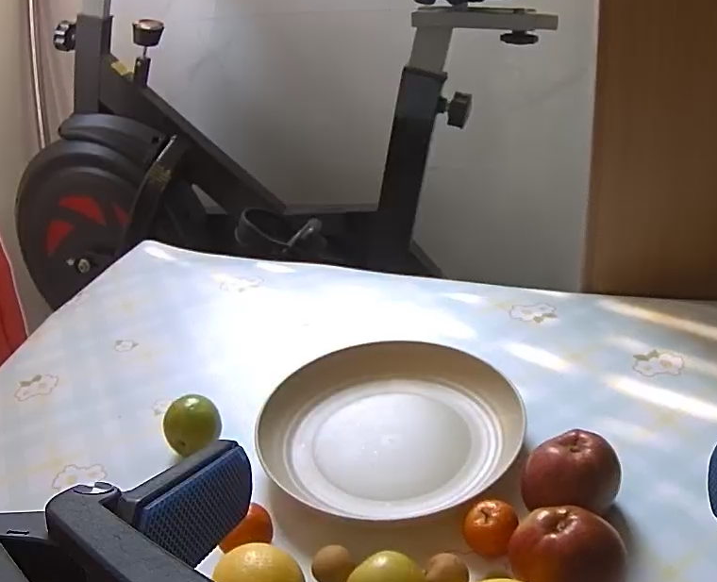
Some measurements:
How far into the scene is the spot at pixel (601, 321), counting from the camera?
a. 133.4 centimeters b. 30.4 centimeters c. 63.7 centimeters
c.
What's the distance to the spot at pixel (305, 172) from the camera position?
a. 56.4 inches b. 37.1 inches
a.
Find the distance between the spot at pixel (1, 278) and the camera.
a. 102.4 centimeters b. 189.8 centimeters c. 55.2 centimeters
a.
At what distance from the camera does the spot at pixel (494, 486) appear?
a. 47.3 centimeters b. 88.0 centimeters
a.
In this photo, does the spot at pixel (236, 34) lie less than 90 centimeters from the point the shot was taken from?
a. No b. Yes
a.
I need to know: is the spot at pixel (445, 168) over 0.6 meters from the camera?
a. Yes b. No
a.
